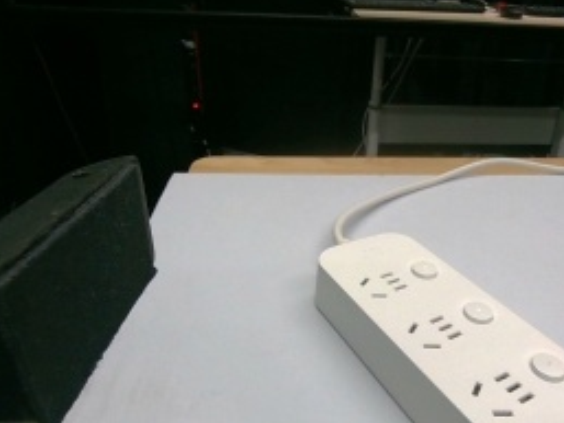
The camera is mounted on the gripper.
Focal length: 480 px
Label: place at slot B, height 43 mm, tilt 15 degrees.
Using depth, how far is the power strip @ <488, 356> from the spot at <113, 139>? about 141.7 cm
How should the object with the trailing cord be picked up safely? Grip its body by the sides, not the cord
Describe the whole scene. A white power strip with several sockets and round buttons sits on a pale tabletop, its cord trailing off to the right. A dark, rough-looking block shape fills the left edge. The background is dim, with another desk and a small red light.
Please report the distance between the lens and the spot at <365, 29>. about 117.4 cm
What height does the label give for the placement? 43 mm
Can you tell if the spot at <422, 27> is closer to the camera than the power strip @ <488, 356>? Return a boolean. false
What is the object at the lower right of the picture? A white power strip
